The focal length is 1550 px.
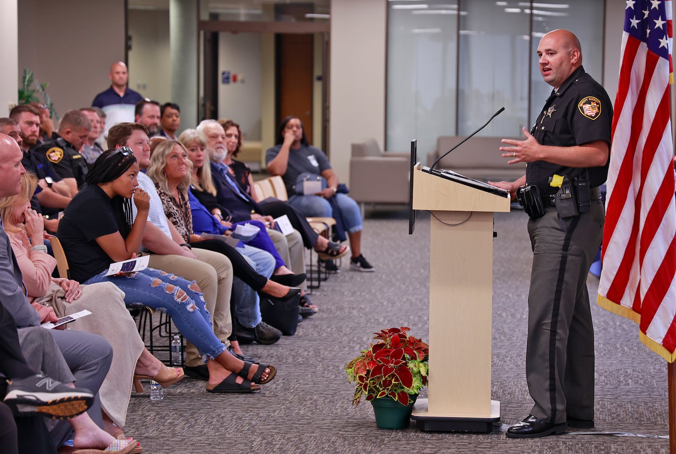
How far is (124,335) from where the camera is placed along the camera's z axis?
6027 millimetres

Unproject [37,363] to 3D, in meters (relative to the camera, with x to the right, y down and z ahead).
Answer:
(-0.93, 0.42, 4.80)

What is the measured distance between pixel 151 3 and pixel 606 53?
722 cm

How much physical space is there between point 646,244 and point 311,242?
5.89 metres

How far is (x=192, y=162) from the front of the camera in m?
9.30

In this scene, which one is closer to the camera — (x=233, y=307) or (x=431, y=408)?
(x=431, y=408)

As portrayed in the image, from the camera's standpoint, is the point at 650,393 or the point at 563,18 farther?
the point at 563,18

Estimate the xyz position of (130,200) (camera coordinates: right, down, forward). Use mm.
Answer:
(-966, -125, 7203)

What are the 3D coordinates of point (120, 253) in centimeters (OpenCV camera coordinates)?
(-95, 12, 680)

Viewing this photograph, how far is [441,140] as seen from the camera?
2411 cm

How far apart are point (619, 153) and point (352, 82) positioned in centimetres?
1898

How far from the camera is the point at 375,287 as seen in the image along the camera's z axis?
41.1ft

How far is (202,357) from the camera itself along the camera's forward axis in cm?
757

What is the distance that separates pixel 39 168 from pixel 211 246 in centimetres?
228

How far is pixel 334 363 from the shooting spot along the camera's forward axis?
823 cm

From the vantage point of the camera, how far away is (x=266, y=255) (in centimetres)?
937

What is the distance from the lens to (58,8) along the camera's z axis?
76.9ft

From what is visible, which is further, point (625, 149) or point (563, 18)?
point (563, 18)

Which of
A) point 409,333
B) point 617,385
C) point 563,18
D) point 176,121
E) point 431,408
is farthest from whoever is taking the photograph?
point 563,18

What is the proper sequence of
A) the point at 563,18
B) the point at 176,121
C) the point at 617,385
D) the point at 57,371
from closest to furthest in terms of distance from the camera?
1. the point at 57,371
2. the point at 617,385
3. the point at 176,121
4. the point at 563,18

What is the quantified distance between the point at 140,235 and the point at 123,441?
163cm

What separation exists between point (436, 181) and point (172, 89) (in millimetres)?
19741

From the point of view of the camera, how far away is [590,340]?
630 centimetres
